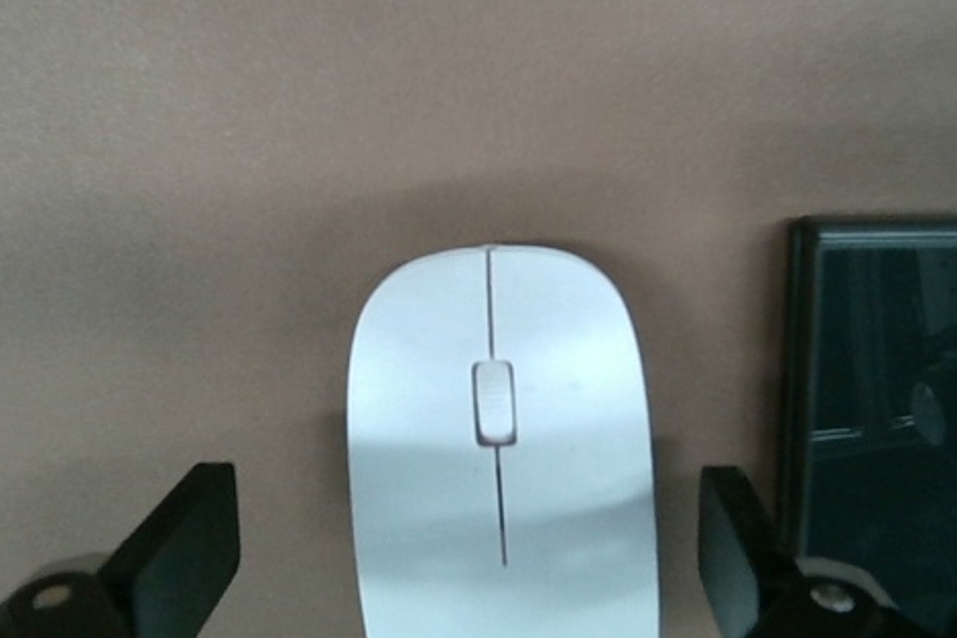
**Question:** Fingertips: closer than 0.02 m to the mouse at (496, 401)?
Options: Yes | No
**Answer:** No

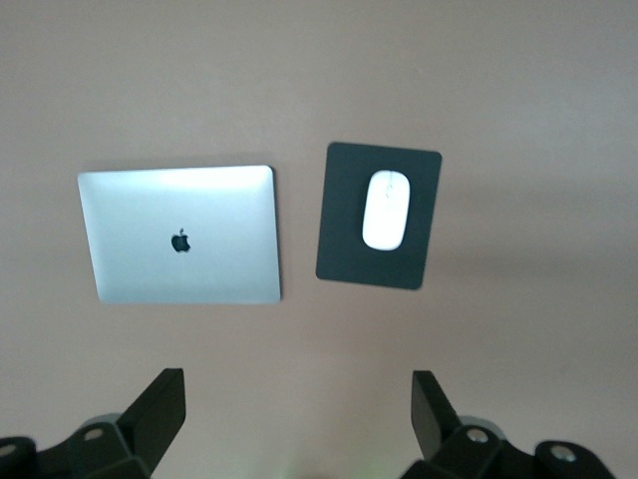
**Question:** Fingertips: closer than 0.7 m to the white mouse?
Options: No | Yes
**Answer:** Yes

